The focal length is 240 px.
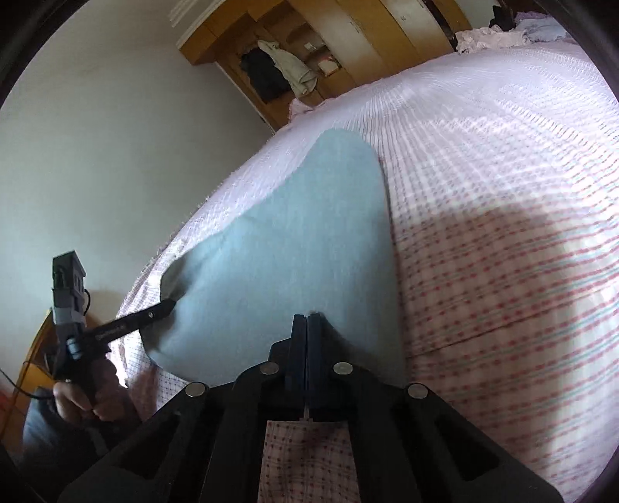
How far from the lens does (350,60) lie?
196.0 centimetres

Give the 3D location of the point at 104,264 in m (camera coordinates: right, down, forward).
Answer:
(-1.491, 0.036, 1.252)

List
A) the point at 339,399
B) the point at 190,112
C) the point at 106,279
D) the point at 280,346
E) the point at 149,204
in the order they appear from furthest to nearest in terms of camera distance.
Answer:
1. the point at 190,112
2. the point at 149,204
3. the point at 106,279
4. the point at 280,346
5. the point at 339,399

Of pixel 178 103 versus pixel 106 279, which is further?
pixel 178 103

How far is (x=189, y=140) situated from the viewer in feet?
6.743

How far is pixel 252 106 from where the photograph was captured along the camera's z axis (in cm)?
308.6

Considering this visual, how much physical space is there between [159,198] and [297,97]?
89.16 inches

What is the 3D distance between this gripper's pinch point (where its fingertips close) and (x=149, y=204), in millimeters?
2074

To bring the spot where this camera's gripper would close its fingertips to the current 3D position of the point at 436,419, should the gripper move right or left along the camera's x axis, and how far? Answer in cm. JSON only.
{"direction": "right", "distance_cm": 3.6}

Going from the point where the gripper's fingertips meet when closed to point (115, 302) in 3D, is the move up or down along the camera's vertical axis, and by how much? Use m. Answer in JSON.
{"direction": "down", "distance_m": 0.269}

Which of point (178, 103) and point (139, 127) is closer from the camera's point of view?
point (139, 127)

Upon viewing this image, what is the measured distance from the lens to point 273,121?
327.2 centimetres

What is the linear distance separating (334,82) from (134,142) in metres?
2.333

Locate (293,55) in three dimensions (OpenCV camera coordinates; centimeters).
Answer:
(-22.9, -273.8, 231.8)

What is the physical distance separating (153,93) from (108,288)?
6.783 feet

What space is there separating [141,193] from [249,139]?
1.766m

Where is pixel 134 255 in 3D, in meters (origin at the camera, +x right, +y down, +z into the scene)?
(-1.347, -0.030, 1.469)

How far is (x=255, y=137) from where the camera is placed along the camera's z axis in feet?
9.791

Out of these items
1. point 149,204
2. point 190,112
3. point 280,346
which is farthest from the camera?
point 190,112

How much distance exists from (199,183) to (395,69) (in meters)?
2.418

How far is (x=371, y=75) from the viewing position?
2019 mm

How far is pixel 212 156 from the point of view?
7.522ft

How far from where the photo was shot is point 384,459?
40 mm

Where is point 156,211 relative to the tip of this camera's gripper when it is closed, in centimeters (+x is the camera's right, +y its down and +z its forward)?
(-129.3, -44.0, 155.0)

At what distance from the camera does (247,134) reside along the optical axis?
9.405ft

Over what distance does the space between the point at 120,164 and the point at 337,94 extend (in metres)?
2.553

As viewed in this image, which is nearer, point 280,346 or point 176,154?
point 280,346
